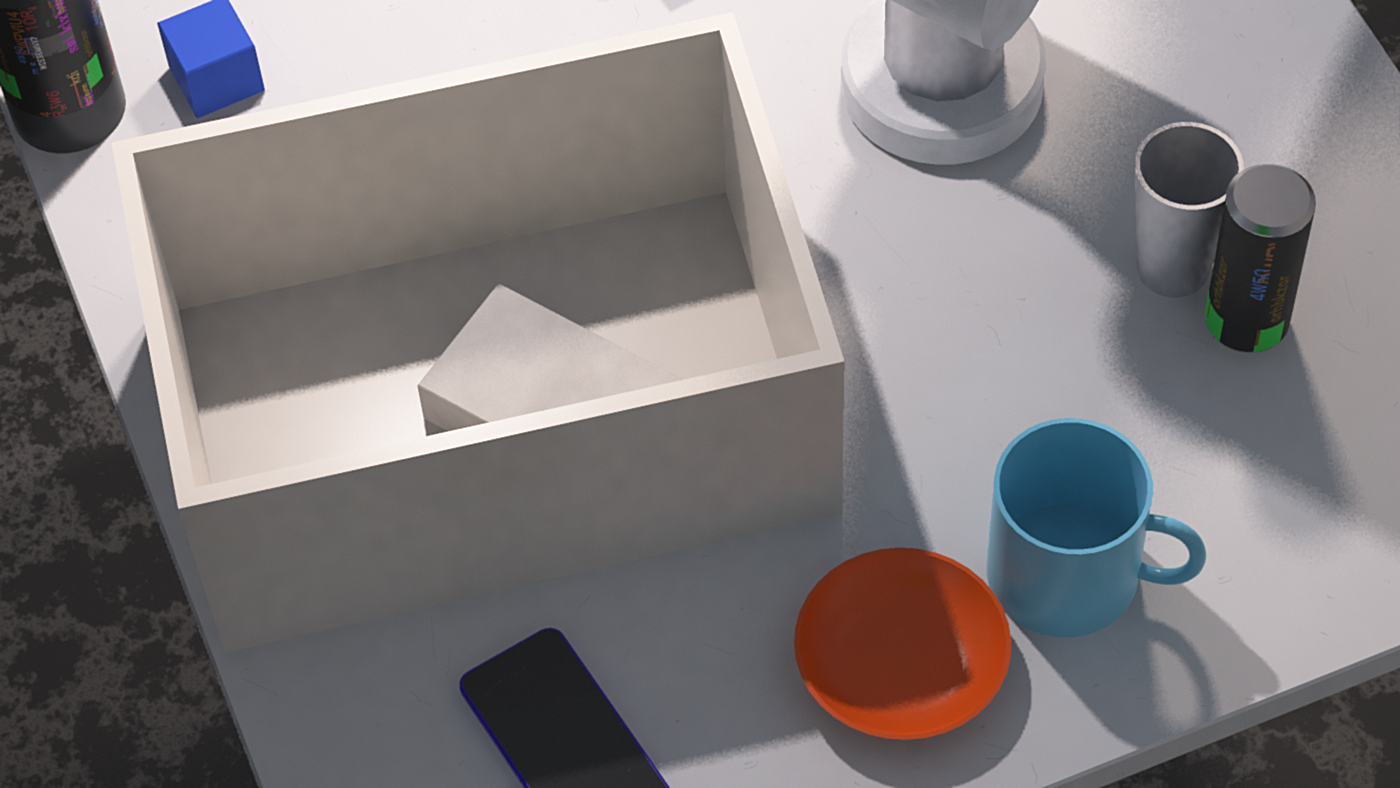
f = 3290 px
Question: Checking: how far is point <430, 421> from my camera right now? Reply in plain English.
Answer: Point <430, 421> sits 2.04 m from the camera.

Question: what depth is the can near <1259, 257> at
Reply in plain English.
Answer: The distance from the camera to the can near <1259, 257> is 1.96 m.

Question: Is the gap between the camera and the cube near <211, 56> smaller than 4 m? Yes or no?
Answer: Yes

